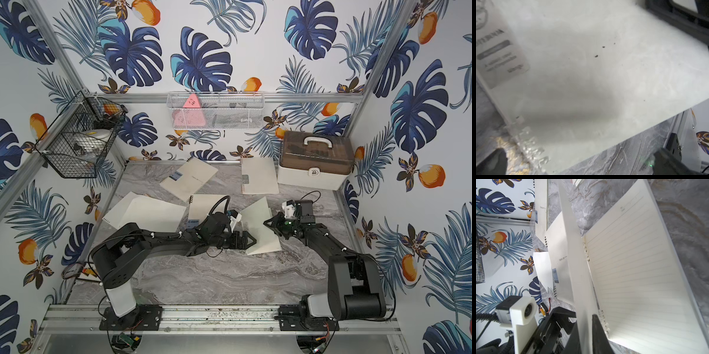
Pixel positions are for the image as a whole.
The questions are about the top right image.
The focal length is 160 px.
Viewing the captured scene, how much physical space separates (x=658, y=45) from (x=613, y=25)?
3.7 cm

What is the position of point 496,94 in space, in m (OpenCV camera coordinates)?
(-0.068, 0.004, 0.111)

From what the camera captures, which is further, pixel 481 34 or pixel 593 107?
pixel 593 107

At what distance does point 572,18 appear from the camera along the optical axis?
10.1 centimetres

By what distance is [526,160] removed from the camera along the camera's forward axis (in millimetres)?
134

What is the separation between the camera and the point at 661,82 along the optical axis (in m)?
0.128

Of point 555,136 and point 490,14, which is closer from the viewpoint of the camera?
point 490,14

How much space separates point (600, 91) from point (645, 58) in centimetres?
4.0

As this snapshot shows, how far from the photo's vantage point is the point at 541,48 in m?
0.102

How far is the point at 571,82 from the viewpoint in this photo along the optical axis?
0.116m

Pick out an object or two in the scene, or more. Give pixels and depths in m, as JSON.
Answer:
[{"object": "cover", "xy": [579, 41], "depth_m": 0.107}]

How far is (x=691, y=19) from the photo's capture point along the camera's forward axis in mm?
109

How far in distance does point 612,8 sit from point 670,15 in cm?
3.7

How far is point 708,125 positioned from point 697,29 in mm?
575

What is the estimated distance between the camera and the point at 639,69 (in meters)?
0.122

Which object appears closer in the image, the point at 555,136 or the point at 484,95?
the point at 484,95

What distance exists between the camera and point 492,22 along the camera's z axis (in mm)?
92

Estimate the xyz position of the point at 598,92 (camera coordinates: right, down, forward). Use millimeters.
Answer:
(4, 3, 124)
